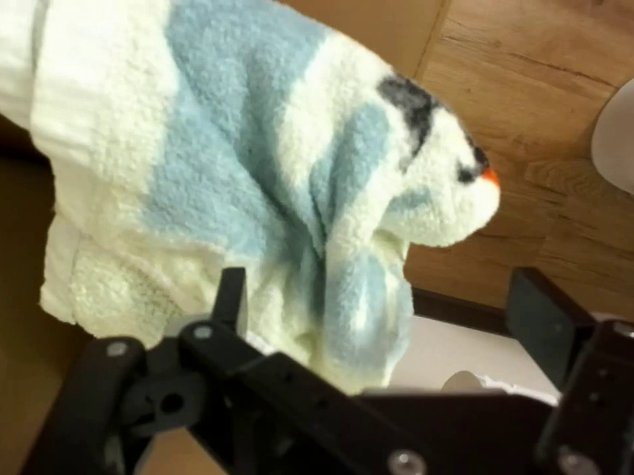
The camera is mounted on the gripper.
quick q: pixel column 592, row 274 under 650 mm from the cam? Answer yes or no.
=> No.
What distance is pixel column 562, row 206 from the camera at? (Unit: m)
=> 1.018
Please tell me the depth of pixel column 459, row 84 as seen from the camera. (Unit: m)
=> 0.888
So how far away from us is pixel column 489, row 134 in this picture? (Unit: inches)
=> 36.7
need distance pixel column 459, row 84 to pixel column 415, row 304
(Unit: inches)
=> 17.6
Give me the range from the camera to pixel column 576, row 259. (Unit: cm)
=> 107.3
